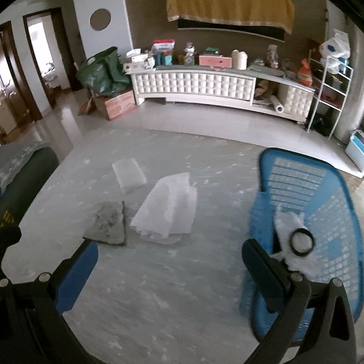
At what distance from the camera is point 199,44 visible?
124.0 cm

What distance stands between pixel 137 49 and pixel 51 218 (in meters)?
1.582

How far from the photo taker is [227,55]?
3.701 ft

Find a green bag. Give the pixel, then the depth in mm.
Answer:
(102, 73), 1150 mm

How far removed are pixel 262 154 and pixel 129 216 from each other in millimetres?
254

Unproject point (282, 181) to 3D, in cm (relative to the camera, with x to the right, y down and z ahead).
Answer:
(17.4, -0.2, 26.0)

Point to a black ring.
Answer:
[295,241]

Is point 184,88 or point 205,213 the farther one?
point 184,88

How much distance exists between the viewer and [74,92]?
2467mm

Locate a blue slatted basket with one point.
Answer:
(337, 202)

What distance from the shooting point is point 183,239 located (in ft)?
0.917

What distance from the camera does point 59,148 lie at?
1.276m

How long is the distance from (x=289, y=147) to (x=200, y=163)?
1079 millimetres

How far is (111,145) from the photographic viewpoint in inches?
18.38

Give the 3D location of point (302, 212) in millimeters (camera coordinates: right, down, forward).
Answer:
(246, 58, 285)

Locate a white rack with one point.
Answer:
[332, 92]

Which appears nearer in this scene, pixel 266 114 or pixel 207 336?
pixel 207 336

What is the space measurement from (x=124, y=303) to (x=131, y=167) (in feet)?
0.916

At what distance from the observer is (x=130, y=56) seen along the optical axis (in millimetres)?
1168

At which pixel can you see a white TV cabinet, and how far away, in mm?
(198,84), 1321 mm

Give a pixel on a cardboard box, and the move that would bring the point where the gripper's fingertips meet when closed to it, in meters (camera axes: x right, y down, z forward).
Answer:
[119,105], offset (-0.558, -0.760, 1.282)

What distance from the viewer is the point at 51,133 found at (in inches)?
59.96

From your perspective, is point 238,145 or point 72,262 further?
point 238,145
